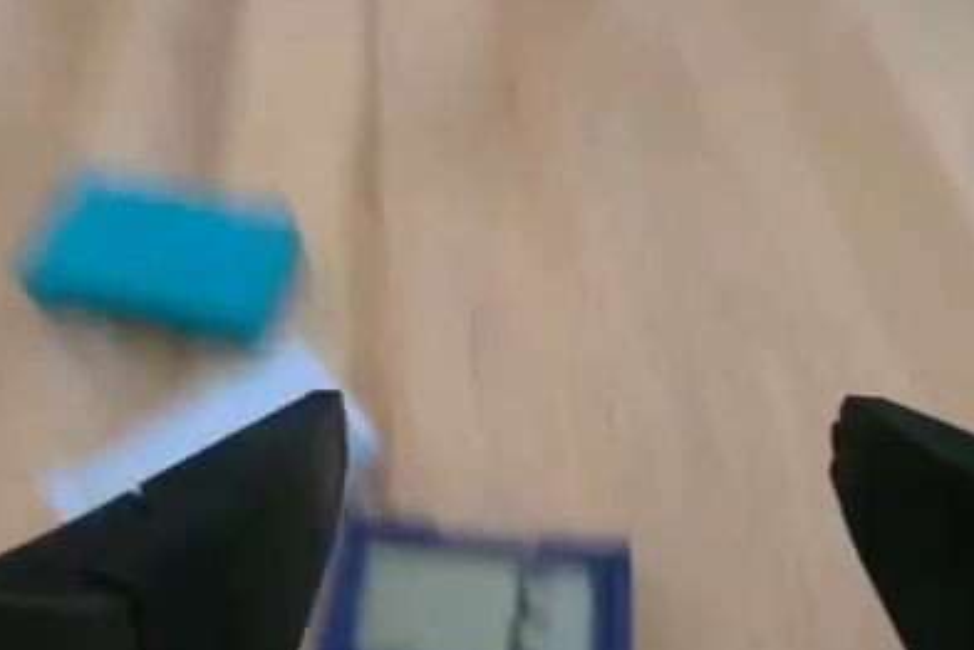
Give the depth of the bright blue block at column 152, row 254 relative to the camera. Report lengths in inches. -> 8.0 in.
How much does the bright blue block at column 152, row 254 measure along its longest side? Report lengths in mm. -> 66 mm.
